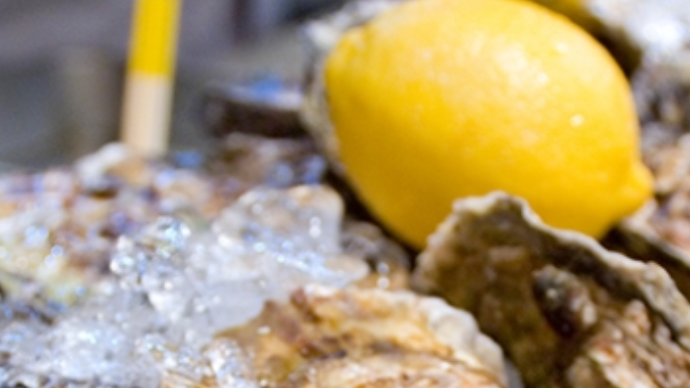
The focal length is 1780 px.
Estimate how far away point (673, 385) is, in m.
0.39
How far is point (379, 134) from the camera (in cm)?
41.9
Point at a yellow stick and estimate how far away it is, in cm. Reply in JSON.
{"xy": [149, 69], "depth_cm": 54.0}
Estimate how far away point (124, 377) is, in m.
0.37
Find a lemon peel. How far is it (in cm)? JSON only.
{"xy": [483, 112], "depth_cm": 40.5}
